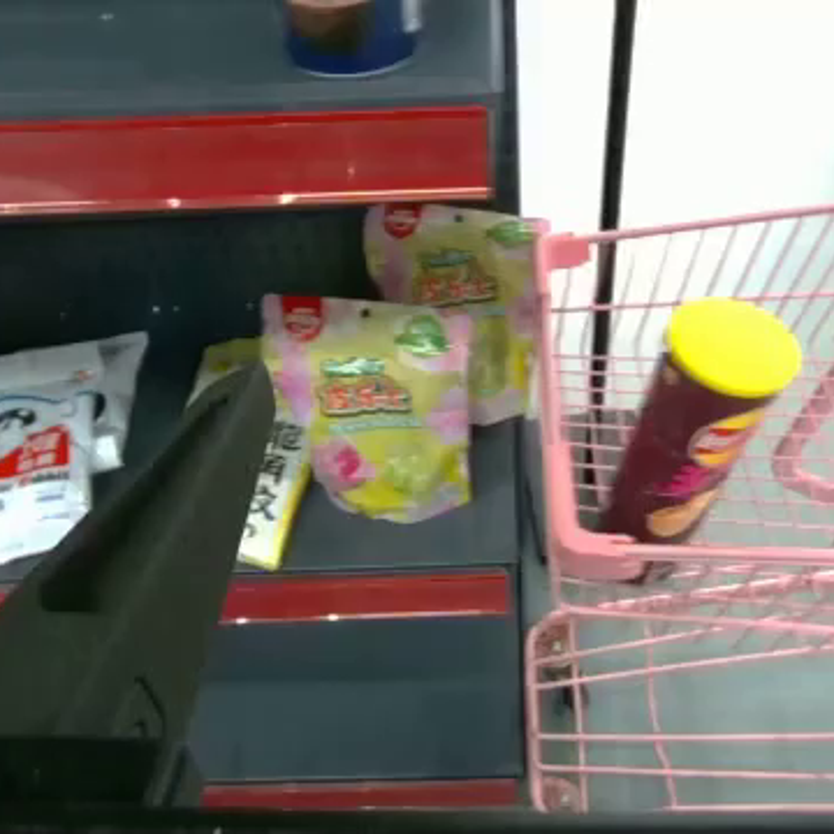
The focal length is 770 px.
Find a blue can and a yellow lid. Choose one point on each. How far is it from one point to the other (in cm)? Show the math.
Blue can: at (353, 35), depth ≈ 33.4 cm
Yellow lid: at (733, 346), depth ≈ 39.2 cm
Gap across the image ≈ 22.6 cm
Depth gap = 39.2 - 33.4 = 5.8 cm
Total distance = √(gap across the image² + depth gap²) = √(22.6² + 5.8²) = 23.3 cm
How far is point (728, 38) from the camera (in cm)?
256.1
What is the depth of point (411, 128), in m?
0.336
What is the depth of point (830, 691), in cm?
107.2
